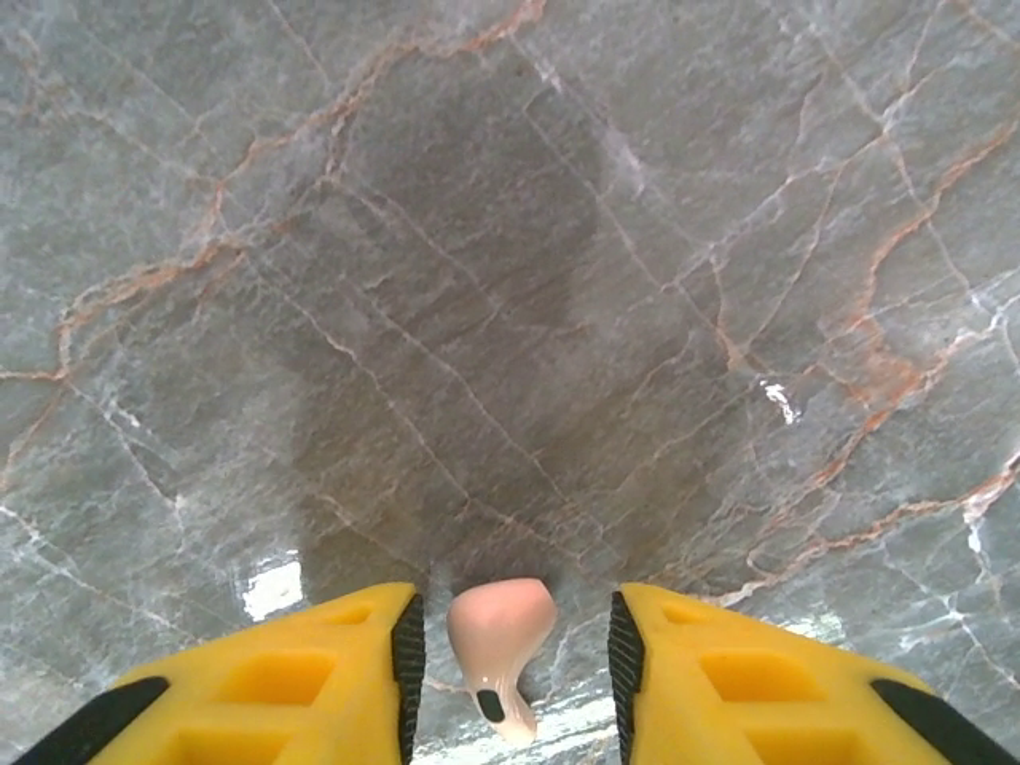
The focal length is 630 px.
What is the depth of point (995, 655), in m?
0.11
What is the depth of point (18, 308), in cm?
8.1
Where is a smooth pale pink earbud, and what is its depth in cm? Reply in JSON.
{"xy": [498, 627], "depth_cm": 8.9}
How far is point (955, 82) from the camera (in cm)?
7.9
